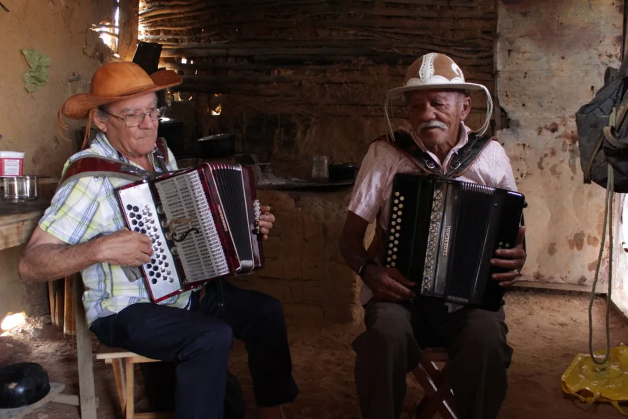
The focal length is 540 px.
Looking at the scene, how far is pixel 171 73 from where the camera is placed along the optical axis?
2674 mm

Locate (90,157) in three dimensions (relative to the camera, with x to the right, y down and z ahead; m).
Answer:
(-0.95, -0.22, 2.30)

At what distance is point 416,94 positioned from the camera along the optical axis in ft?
8.26

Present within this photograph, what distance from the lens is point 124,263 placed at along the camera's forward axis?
7.06 ft

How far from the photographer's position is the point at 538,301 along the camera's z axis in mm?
4809

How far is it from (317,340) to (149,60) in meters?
3.07

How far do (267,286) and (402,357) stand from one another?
7.32 ft

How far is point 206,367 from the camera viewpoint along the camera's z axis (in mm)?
2156

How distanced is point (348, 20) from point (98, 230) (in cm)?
340

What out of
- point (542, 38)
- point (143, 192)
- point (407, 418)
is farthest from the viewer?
point (542, 38)

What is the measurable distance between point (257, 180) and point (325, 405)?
6.93ft

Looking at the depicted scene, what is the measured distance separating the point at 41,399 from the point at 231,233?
144 centimetres

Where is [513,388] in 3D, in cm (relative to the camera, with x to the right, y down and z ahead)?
(120, 107, 325)

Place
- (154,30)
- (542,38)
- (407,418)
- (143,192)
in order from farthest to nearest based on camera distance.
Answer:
1. (154,30)
2. (542,38)
3. (407,418)
4. (143,192)

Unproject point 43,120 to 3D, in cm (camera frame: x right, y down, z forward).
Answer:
(-202, -67, 405)

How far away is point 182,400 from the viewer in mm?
2129

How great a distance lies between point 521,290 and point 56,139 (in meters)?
4.19

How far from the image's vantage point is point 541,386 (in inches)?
129

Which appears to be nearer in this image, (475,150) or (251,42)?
(475,150)

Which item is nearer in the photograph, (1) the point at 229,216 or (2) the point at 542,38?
(1) the point at 229,216

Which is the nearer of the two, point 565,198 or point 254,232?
point 254,232

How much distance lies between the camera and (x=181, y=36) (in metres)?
5.45

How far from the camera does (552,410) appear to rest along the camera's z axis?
2990 mm
